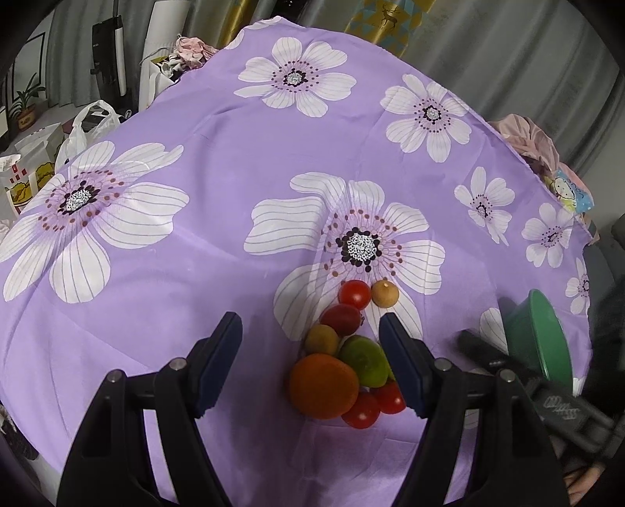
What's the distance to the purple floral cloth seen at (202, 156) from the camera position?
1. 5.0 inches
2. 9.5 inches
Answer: 2
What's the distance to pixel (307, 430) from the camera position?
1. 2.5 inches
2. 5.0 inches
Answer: 2
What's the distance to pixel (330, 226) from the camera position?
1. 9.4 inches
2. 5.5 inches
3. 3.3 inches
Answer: 1
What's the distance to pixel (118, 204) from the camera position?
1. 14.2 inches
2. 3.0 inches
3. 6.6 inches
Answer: 3
